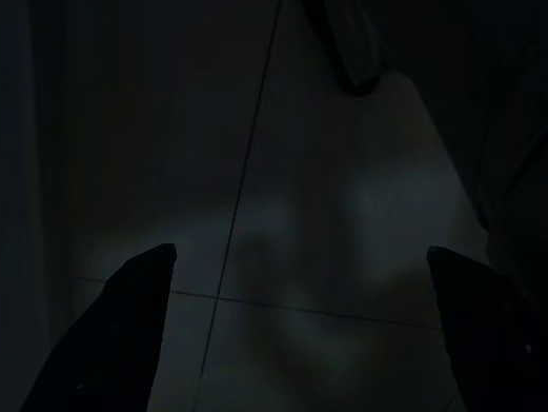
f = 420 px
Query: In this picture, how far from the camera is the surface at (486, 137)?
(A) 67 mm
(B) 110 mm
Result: B
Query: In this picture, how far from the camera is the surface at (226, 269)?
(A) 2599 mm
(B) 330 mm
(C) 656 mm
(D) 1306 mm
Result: C
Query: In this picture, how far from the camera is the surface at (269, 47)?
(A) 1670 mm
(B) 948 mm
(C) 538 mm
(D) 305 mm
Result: C
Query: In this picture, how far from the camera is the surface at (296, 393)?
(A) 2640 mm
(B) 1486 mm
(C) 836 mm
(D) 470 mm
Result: C
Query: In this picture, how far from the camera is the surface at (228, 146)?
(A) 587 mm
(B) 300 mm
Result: A
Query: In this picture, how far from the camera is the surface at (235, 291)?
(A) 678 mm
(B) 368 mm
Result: A
